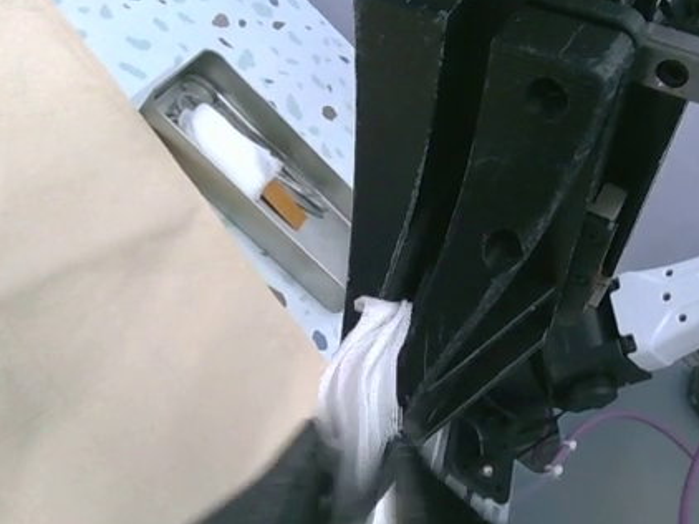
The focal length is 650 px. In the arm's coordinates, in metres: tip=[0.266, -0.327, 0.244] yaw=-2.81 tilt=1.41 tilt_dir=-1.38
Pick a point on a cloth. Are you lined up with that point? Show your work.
Cloth: pixel (80, 370)
Going straight down, the gripper lands at: (359, 425)
Offset right in the picture ~ -0.010 m
Offset up in the picture ~ 0.092 m
Picture right, in the arm's axes = (cos(yaw), sin(yaw)) = (cos(-2.81), sin(-2.81)) = (-0.946, -0.326)
Picture up, in the arm's axes = (-sin(yaw), cos(yaw)) = (0.326, -0.946)
Move = offset right * picture right + offset up * picture up = -0.010 * (-0.946, -0.326) + 0.092 * (0.326, -0.946) = (0.039, -0.084) m
Target = tip + move = (0.266, -0.327) + (0.039, -0.084) = (0.305, -0.411) m
Length of the move = sqrt(0.039**2 + (-0.084)**2) = 0.093 m
Lined up (within 0.02 m)? 0.093 >= 0.02, so no
